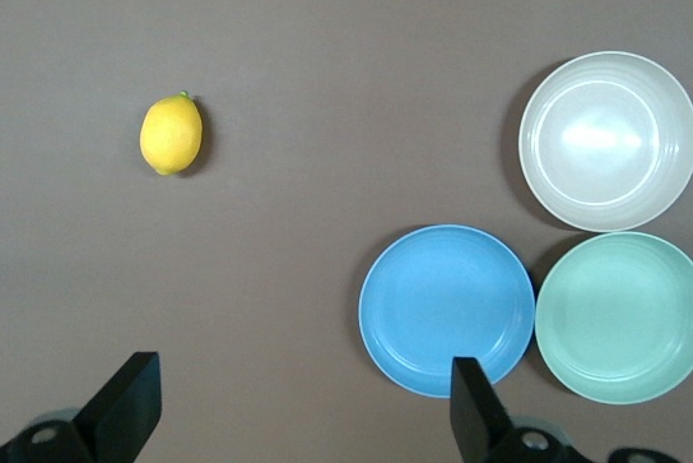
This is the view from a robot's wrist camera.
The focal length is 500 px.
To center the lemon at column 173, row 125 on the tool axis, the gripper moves 15.9 centimeters left and 10.2 centimeters up.
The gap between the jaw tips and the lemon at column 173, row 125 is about 40.1 centimeters.
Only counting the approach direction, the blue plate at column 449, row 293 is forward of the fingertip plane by 39.8 centimeters.
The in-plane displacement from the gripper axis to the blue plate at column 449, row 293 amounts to 13.8 centimeters right and 8.8 centimeters down.
